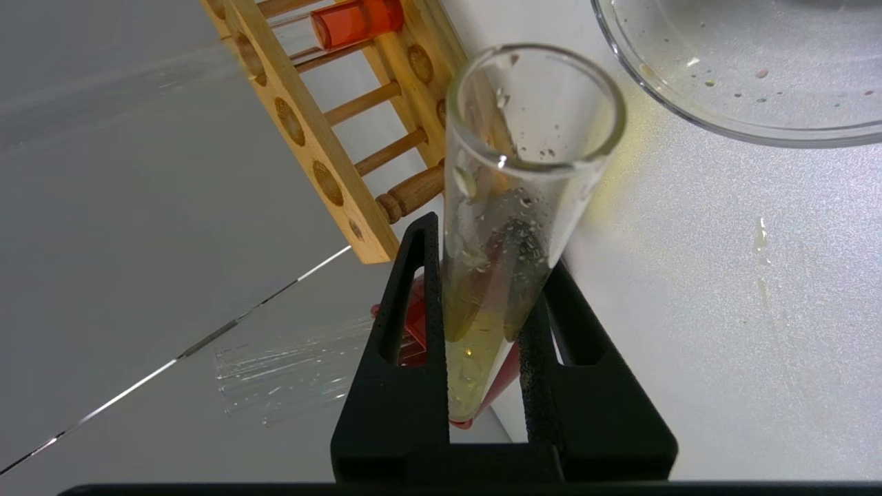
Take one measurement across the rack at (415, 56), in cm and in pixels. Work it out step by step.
True size ≈ 9.3 cm
Edges: (283, 138), (453, 32)
Size in pixels = √((453 - 283)² + (138 - 32)²) = 200 px
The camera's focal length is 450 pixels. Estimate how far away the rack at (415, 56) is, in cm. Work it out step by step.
Distance = focal length · true size / size in pixels = 450 · 9.3 / 200 = 20.9 cm
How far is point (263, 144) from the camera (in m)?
0.39
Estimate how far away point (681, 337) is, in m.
0.21
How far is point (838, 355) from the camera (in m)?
0.15
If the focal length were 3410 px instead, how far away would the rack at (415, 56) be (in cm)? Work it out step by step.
Distance = focal length · true size / size in pixels = 3410 · 9.3 / 200 = 158.6 cm
